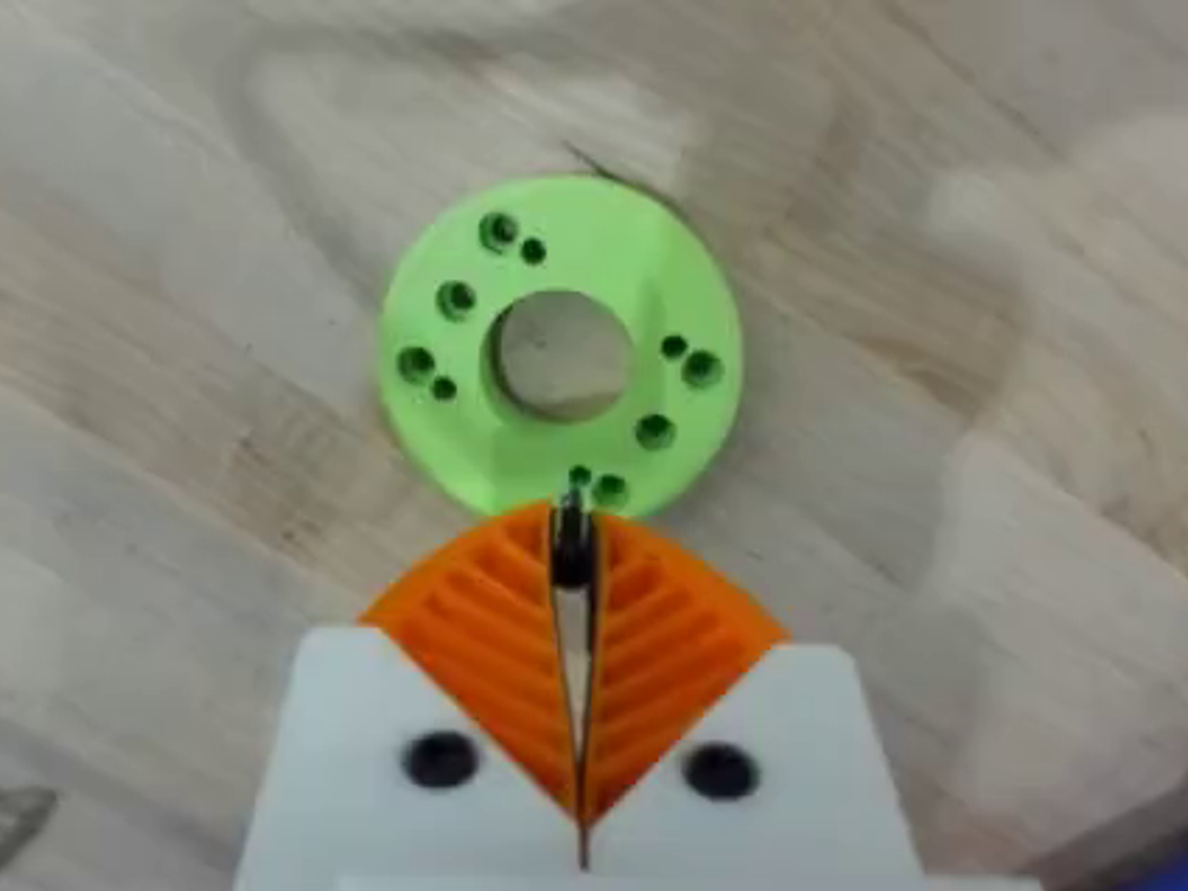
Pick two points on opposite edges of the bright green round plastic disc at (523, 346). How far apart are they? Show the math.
Actual size ≈ 8.7 cm
Endpoints: (379, 346), (741, 346)
Size in pixels = 741 - 379 = 362 px
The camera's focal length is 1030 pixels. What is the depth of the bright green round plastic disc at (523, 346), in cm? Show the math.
Distance from the camera = focal length * actual size / size in pixels = 1030 * 8.7 / 362 = 24.8 cm
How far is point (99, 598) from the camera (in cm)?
30.2
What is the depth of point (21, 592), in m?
0.30
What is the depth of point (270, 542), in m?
0.29
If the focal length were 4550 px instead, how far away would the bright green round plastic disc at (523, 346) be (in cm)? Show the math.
Distance from the camera = focal length * actual size / size in pixels = 4550 * 8.7 / 362 = 109.4 cm
